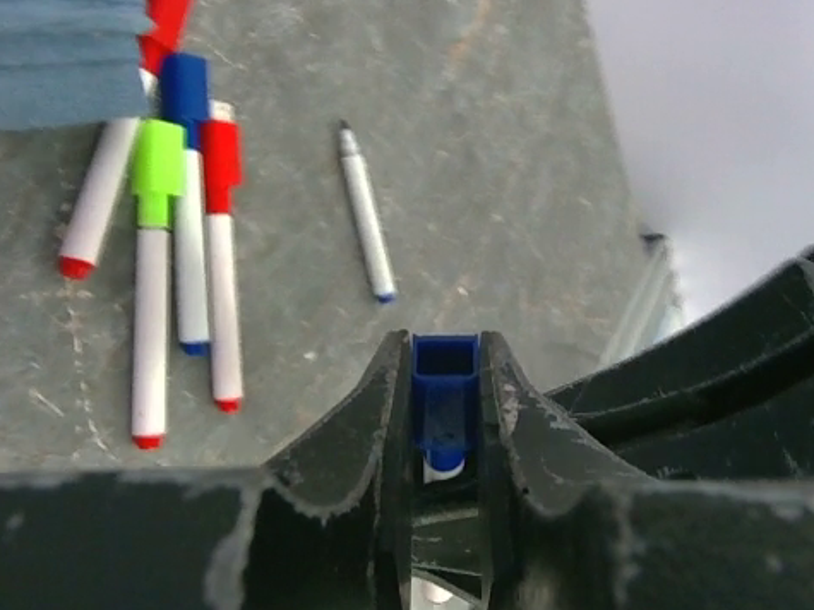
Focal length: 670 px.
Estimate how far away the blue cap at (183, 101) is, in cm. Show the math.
Physical span ≈ 1.5 cm
Edge pixels: (160, 101), (208, 101)
Span in pixels = 208 - 160 = 48 px
Depth = focal length · physical span / span in pixels = 670 · 1.5 / 48 = 20.9 cm
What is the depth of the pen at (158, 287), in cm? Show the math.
Physical span ≈ 10.6 cm
Edge pixels: (158, 120), (158, 446)
Span in pixels = 446 - 120 = 326 px
Depth = focal length · physical span / span in pixels = 670 · 10.6 / 326 = 21.8 cm
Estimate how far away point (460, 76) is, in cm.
40.3
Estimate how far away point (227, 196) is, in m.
0.241
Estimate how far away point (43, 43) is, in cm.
17.2
